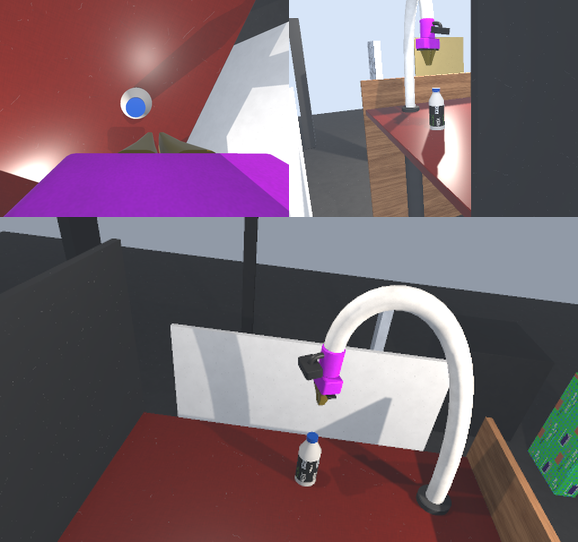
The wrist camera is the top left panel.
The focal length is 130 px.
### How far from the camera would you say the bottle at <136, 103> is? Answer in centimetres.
19.7 centimetres

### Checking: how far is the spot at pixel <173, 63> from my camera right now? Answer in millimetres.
344 millimetres

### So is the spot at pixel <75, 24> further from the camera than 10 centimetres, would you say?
Yes

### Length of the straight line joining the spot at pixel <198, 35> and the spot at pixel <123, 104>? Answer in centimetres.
27.2 centimetres

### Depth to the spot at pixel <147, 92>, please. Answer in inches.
9.5 inches

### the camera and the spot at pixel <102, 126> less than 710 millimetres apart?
Yes

